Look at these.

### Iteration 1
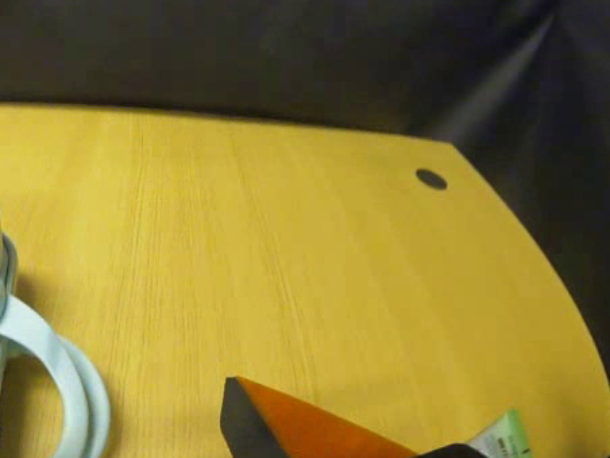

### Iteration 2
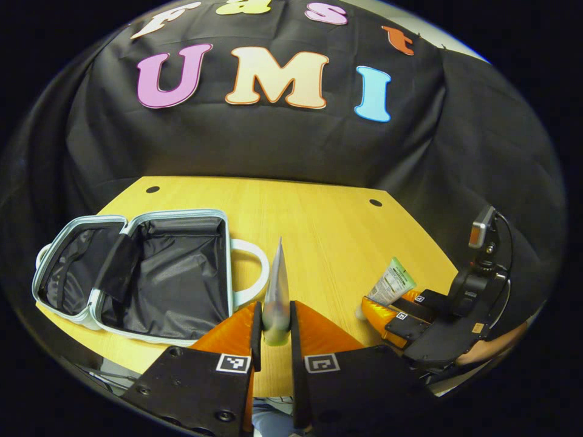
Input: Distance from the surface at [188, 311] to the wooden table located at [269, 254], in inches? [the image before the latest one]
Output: 4.5
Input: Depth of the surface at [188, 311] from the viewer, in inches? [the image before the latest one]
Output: 13.9
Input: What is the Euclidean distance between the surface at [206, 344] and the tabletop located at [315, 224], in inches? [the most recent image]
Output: 18.1
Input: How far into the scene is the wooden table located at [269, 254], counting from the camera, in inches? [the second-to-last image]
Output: 17.2
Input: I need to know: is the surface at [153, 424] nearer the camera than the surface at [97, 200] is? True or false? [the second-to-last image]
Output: true
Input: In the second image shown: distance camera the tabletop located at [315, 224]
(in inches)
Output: 20.3
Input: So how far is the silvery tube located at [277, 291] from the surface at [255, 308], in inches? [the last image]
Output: 0.9
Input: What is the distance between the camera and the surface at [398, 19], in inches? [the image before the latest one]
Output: 22.9
